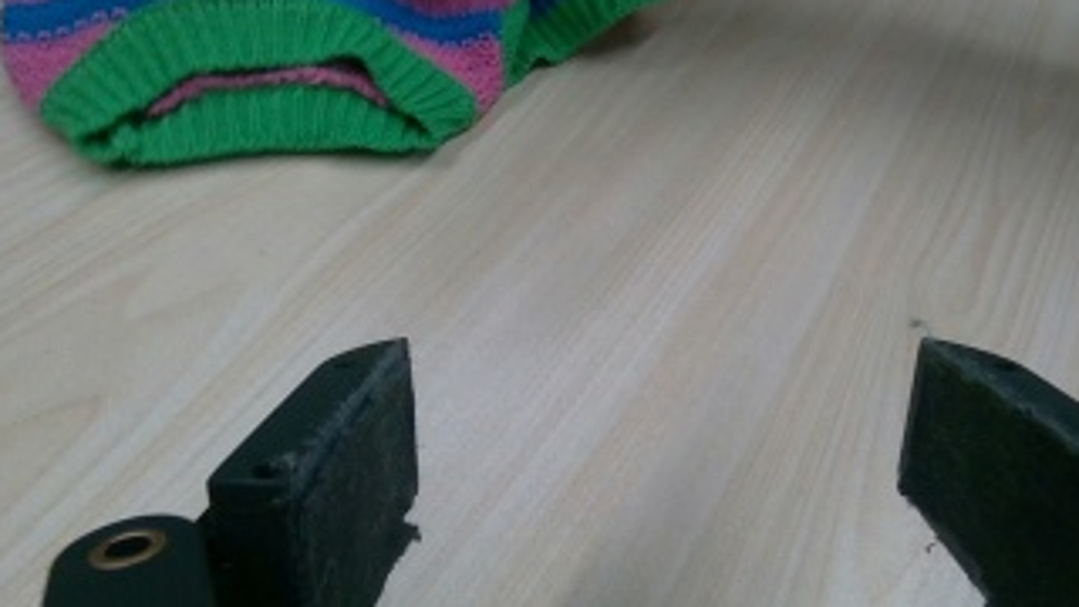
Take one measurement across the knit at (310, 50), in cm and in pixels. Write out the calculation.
Real size ≈ 17.1 cm
Endpoints: (1, 50), (574, 50)
Size in pixels = 574 − 1 = 573 px
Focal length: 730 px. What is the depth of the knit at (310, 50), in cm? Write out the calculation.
Depth = focal length × real size / size in pixels = 730 × 17.1 / 573 = 21.8 cm
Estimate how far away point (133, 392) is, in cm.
16.5
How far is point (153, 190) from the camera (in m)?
0.203
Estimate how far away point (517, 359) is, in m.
0.184
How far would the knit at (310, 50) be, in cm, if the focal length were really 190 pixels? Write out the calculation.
Depth = focal length × real size / size in pixels = 190 × 17.1 / 573 = 5.7 cm
